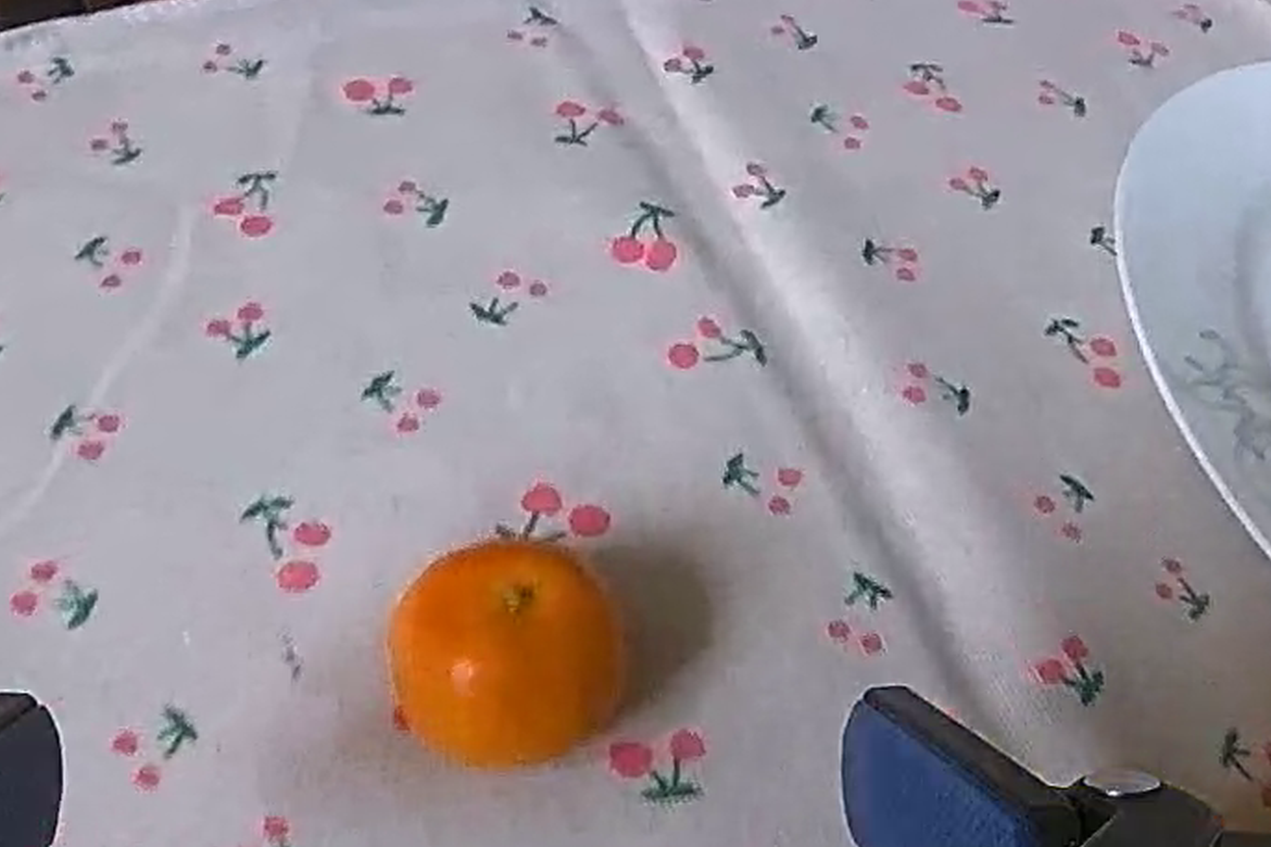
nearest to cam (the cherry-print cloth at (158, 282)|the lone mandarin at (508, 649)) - the lone mandarin
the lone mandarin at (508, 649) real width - 3.2 cm
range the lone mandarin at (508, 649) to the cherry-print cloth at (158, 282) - 11.0 cm
